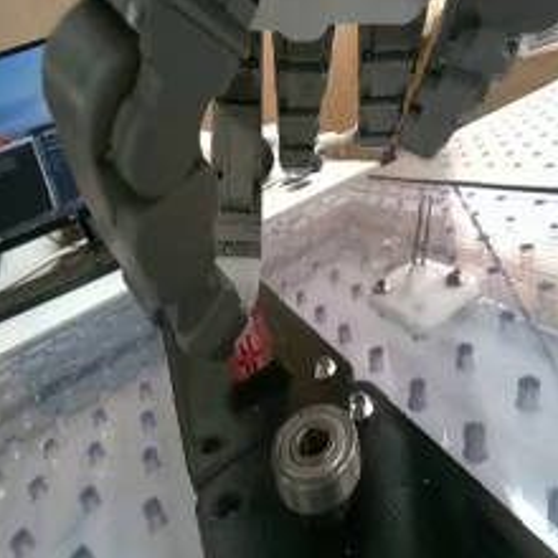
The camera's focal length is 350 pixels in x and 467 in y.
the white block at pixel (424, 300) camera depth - 162 mm.
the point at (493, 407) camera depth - 115 mm.
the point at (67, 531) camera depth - 132 mm.
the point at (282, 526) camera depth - 95 mm.
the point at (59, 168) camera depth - 865 mm.
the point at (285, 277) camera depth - 253 mm.
